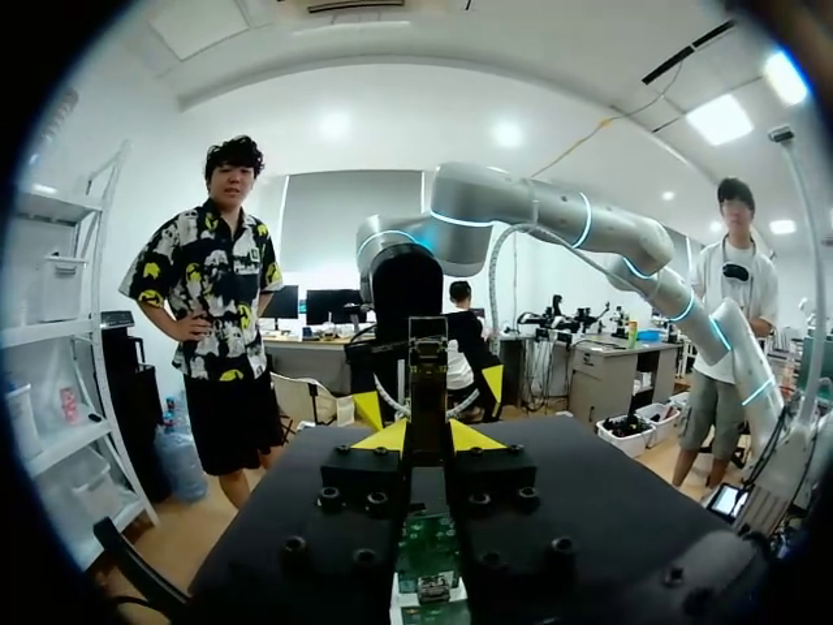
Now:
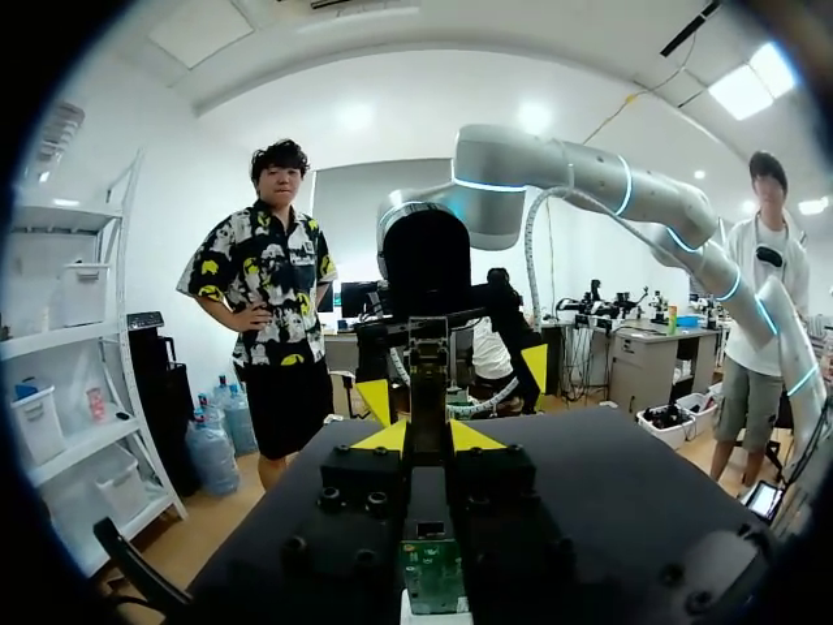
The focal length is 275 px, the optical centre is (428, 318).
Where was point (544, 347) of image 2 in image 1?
[503, 364]
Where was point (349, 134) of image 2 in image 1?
[325, 142]
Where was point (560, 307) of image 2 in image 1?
[521, 321]
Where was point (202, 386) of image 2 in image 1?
[169, 389]
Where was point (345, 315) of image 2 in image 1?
[310, 323]
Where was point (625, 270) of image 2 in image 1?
[587, 286]
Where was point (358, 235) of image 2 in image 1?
[327, 245]
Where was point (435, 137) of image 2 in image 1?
[408, 150]
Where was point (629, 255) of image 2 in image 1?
[591, 272]
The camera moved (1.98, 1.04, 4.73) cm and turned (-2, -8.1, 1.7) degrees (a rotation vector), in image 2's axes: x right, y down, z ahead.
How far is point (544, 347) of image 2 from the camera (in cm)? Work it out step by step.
In image 1: (503, 364)
Lens distortion: too large to triangulate
Estimated depth ≈ 17.1 cm
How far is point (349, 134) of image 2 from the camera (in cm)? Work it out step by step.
In image 1: (325, 142)
Lens distortion: too large to triangulate
Estimated depth ≈ 214.2 cm
